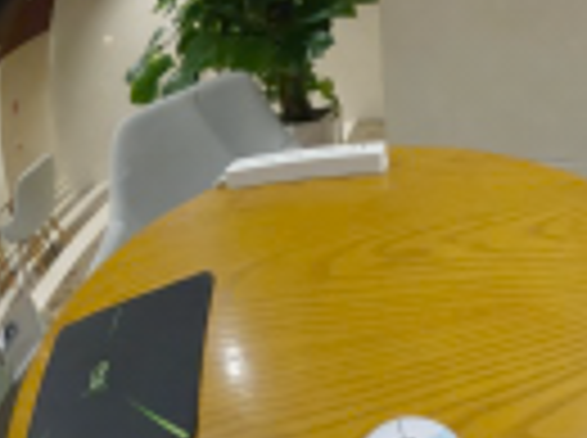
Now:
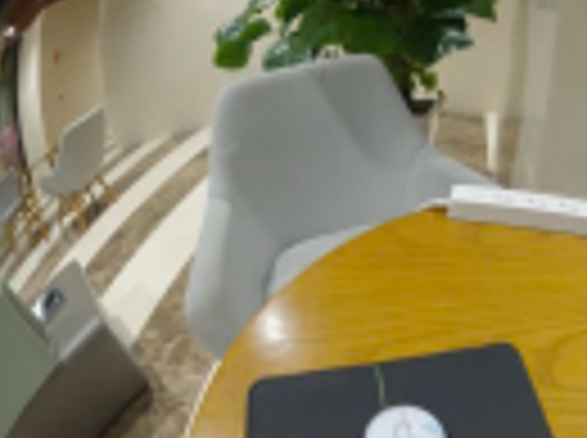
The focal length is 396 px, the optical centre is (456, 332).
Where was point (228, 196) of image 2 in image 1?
[122, 216]
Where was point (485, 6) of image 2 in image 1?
[346, 5]
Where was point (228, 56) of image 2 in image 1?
[140, 93]
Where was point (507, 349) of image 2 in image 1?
[205, 277]
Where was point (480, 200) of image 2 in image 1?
[249, 167]
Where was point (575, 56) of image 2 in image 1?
[402, 26]
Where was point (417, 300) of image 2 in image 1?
[168, 255]
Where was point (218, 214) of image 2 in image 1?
[114, 232]
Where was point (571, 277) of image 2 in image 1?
[302, 211]
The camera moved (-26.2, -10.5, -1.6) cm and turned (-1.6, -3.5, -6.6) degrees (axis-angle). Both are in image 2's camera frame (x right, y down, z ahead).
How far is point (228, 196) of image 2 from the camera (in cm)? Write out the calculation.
Same point in image 1: (122, 216)
Lens distortion: too large to triangulate
Estimated depth ≈ 78.5 cm
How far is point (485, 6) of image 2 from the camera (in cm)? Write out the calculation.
Same point in image 1: (346, 5)
Lens distortion: too large to triangulate
Estimated depth ≈ 90.1 cm
